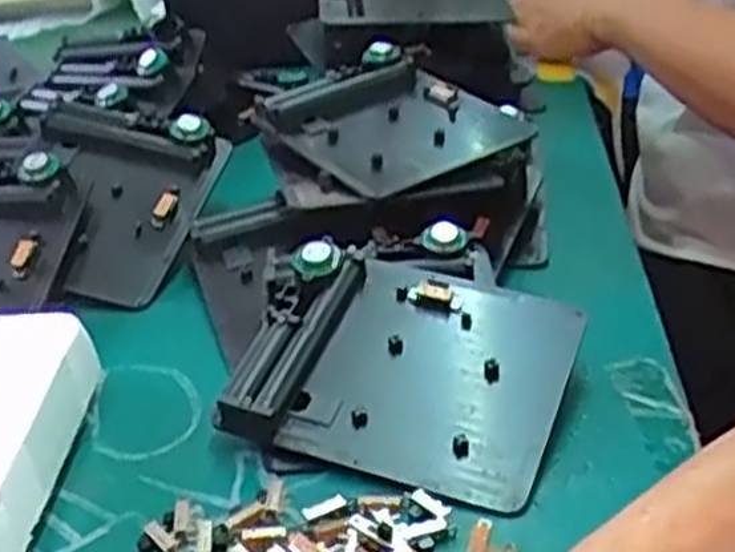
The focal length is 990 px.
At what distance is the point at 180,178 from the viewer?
57.3 cm

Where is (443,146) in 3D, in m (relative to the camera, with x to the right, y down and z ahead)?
(0.041, -0.071, 0.543)

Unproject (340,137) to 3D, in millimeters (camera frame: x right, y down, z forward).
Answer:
(-15, -78, 559)

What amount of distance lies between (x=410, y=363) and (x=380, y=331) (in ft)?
0.077

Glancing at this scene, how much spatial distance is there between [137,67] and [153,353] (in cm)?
27.6

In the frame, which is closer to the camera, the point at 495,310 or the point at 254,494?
the point at 254,494

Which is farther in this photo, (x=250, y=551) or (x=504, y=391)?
(x=504, y=391)

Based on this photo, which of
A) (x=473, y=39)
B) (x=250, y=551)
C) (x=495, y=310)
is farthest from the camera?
(x=473, y=39)

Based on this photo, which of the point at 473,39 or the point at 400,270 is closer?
the point at 400,270

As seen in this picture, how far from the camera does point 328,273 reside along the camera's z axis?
0.447 m

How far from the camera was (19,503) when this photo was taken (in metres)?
0.352

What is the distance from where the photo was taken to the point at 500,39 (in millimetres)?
728

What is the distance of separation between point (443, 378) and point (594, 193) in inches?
9.12

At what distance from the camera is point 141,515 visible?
1.257 ft

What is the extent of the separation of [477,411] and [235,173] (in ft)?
0.877

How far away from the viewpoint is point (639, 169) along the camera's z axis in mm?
912

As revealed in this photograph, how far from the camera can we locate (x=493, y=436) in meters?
0.395

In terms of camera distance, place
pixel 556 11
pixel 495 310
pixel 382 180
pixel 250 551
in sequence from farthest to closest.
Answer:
1. pixel 556 11
2. pixel 382 180
3. pixel 495 310
4. pixel 250 551

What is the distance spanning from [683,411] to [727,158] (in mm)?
433

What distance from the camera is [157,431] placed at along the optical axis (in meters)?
0.424

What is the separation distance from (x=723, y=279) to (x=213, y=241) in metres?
0.454

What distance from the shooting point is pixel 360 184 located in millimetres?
497

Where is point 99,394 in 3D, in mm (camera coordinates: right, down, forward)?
(-119, 52, 442)
